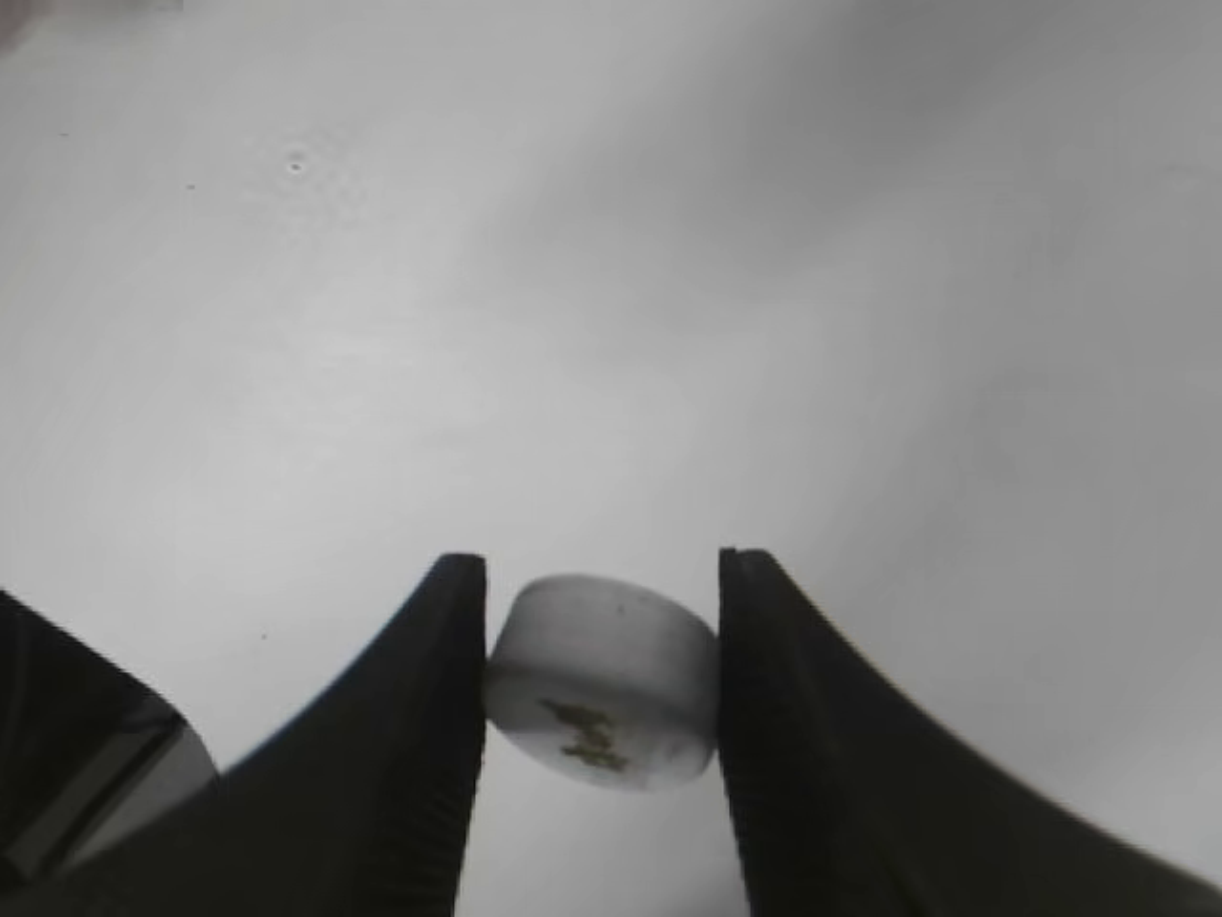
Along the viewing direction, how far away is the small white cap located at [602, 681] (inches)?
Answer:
4.0 inches
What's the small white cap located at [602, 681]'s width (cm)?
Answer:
2.7 centimetres
